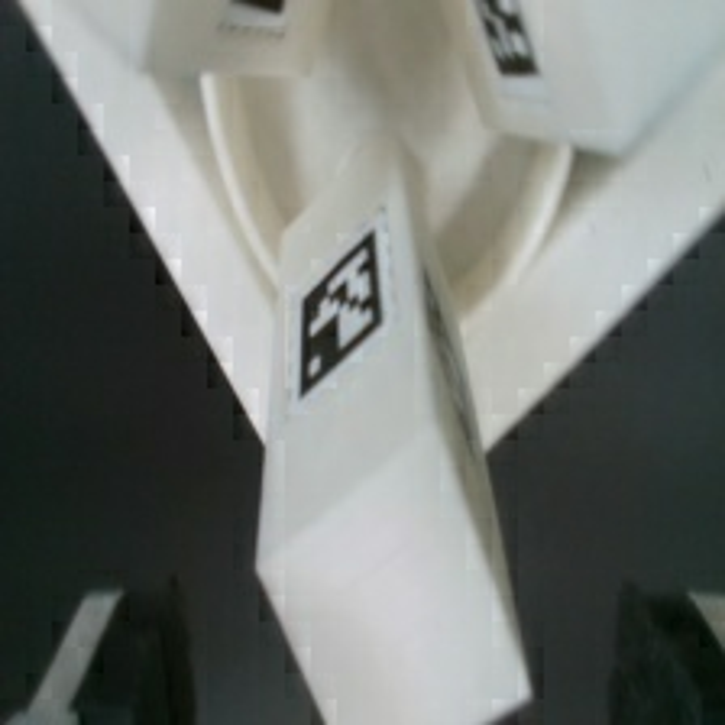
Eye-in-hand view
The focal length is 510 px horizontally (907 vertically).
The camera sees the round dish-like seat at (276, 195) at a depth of 16 cm.
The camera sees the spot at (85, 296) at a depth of 19 cm.
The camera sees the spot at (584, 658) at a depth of 21 cm.
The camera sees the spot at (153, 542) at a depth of 22 cm.
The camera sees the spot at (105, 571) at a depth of 23 cm.
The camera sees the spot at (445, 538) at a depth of 8 cm.
